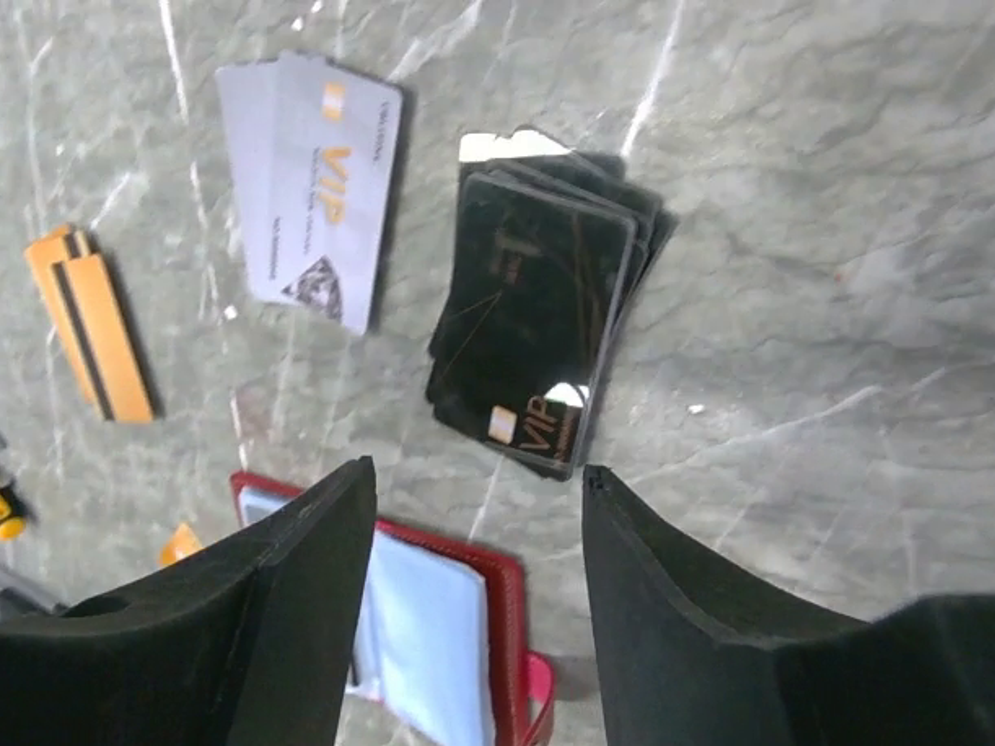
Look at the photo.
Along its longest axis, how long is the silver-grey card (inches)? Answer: 3.3 inches
